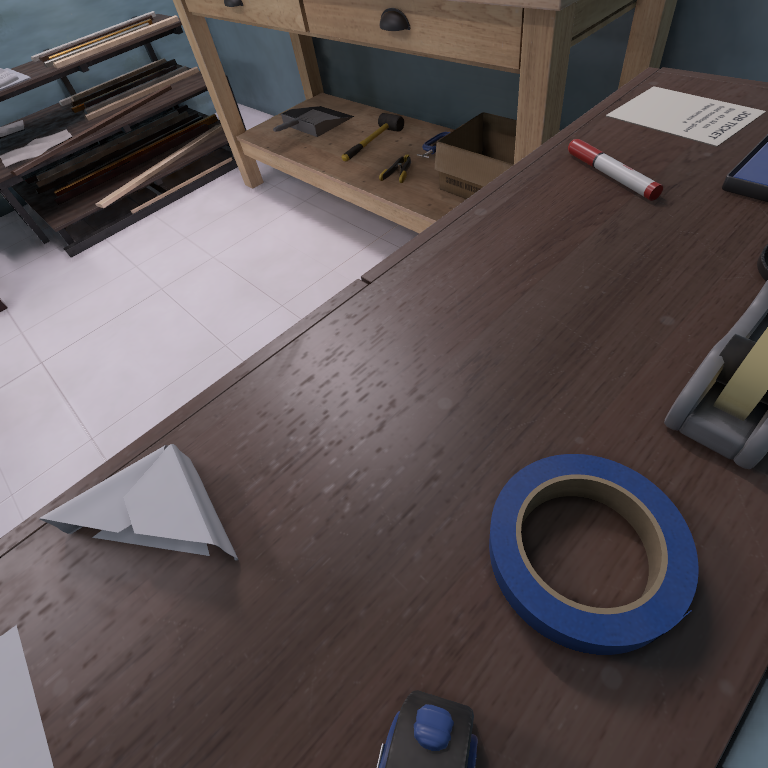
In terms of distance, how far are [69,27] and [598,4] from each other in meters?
2.614

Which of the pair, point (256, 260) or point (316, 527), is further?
point (256, 260)

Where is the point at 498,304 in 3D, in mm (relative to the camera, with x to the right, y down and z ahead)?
(107, -74, 444)

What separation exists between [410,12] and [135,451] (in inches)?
46.90

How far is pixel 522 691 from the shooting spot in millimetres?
257

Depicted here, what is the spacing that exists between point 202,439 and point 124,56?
10.131 feet

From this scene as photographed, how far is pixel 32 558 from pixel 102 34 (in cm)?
276.5

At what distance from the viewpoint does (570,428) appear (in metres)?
0.352

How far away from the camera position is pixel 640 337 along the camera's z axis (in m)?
0.395

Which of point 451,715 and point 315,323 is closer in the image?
point 451,715

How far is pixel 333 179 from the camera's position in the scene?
1.783m

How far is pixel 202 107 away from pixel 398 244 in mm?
1989

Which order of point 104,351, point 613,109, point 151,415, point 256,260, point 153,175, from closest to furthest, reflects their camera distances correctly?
point 613,109 → point 151,415 → point 104,351 → point 256,260 → point 153,175

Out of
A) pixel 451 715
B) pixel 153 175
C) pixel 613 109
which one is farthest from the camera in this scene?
pixel 153 175

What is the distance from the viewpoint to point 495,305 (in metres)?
0.443

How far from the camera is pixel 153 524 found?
0.317 m

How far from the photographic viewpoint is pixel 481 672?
0.265 m

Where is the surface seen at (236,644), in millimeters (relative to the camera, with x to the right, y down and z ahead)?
(-91, 160, 292)

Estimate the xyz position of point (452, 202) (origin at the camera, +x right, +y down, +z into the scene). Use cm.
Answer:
(22.4, -59.4, 155.8)

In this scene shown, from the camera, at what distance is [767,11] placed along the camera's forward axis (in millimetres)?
1089

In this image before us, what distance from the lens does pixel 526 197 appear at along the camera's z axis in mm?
545

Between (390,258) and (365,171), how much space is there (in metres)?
1.419

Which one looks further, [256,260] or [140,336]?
[256,260]
